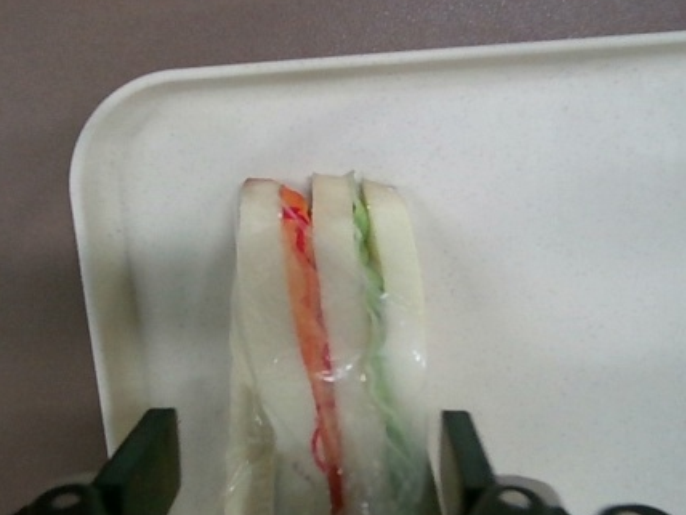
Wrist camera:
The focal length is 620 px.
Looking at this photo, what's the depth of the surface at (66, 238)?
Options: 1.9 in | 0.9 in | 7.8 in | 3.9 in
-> 7.8 in
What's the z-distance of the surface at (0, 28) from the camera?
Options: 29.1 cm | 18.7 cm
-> 18.7 cm
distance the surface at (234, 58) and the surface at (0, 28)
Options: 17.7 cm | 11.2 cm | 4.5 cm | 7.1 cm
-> 7.1 cm
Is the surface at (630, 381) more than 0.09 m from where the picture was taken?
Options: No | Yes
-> Yes
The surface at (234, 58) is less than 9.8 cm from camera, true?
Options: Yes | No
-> No
